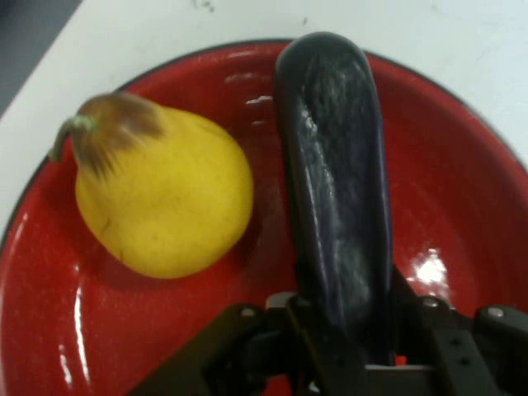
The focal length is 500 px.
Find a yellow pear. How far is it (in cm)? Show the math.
Pixel: (161, 199)
Edge pixels: (83, 104), (226, 253)
Apparent size = √((226 - 83)² + (253 - 104)²) = 207 px
Actual size ≈ 8.4 cm
Depth = focal length × actual size / apparent size = 500 × 8.4 / 207 = 20.3 cm
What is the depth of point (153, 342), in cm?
23.9
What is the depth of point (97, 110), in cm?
18.4
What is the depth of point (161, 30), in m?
0.275
